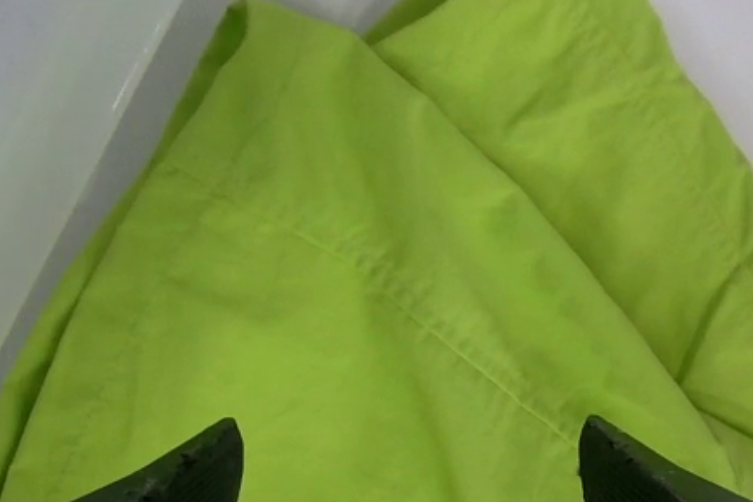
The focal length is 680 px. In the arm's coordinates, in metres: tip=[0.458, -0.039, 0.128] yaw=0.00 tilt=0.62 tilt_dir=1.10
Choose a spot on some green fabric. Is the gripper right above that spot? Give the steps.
Green fabric: pixel (435, 243)
Where the gripper would land: (316, 301)
Gap right in the image ≈ 0.047 m
Gap up in the image ≈ 0.019 m
Image right, in the arm's axes = (cos(yaw), sin(yaw)) = (cos(0.00), sin(0.00)) = (1.000, 0.000)
Image up, in the arm's axes = (-sin(yaw), cos(yaw)) = (0.000, 1.000)
Move = gap right · image right + gap up · image up = 0.047 · (1.000, 0.000) + 0.019 · (0.000, 1.000) = (0.047, 0.019) m
Target = tip + move = (0.458, -0.039) + (0.047, 0.019) = (0.505, -0.020) m
Distance to move = √(0.047² + 0.019²) = 0.051 m
Lined up (within 0.02 m)? 0.051 ≥ 0.02, so no
